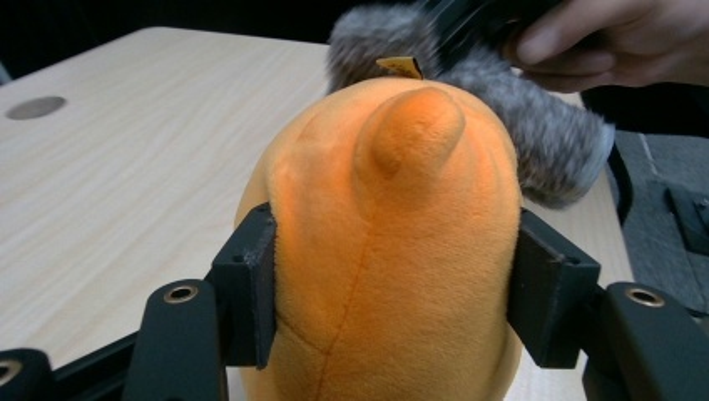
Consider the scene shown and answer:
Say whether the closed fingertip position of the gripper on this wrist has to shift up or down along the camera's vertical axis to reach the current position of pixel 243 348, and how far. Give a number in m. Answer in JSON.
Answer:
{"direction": "down", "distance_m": 0.022}

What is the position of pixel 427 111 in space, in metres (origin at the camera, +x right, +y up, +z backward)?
(0.014, 0.018, -0.072)

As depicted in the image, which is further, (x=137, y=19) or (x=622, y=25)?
(x=137, y=19)

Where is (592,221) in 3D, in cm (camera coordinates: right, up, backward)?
(15.8, -1.4, -23.8)

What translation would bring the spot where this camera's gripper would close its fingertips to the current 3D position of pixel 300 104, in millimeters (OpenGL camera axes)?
(-63, 102, -243)

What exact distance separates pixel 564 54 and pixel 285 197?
0.18 meters

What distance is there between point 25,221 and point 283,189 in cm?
25.6

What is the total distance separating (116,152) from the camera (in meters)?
0.30

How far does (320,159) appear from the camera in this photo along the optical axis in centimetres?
8.4

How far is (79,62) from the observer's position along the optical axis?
1.467 feet

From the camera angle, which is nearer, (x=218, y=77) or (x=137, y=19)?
(x=218, y=77)

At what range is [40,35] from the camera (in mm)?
1407

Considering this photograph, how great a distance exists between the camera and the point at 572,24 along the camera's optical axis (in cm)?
15.9

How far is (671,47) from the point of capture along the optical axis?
19.1cm

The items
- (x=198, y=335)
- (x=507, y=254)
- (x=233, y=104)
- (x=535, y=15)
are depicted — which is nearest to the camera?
(x=198, y=335)

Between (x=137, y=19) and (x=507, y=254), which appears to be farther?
(x=137, y=19)

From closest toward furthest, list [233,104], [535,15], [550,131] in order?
[550,131] < [535,15] < [233,104]

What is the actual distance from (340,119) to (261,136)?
0.24 meters

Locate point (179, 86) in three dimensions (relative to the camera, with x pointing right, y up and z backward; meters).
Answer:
(-0.190, 0.125, -0.392)

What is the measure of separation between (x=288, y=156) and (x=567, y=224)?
8.52 inches

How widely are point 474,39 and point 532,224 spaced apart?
0.10 m

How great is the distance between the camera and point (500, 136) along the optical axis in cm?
9.0

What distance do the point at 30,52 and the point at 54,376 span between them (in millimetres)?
2022

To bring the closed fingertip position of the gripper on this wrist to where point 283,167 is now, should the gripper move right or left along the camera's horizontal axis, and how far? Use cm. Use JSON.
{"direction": "left", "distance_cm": 2.7}

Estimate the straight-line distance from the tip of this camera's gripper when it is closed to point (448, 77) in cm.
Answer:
7.1

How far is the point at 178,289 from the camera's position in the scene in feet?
0.22

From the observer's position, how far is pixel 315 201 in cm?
8.2
